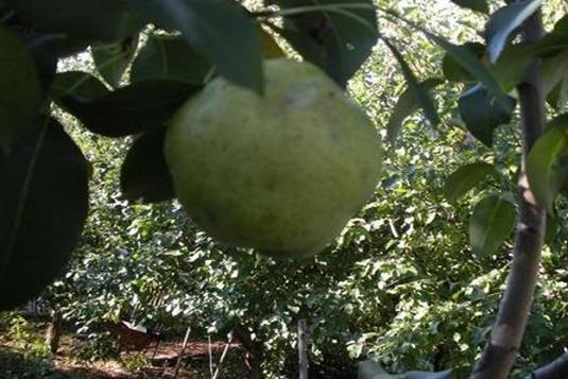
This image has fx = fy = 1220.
1. Does a 3cm opening suffice to grasp the green pear seen at (273, 160) across its width? Yes or no?
No
2. what depth is the green pear seen at (273, 160) at
I need it in centimetres.
About 44.6cm
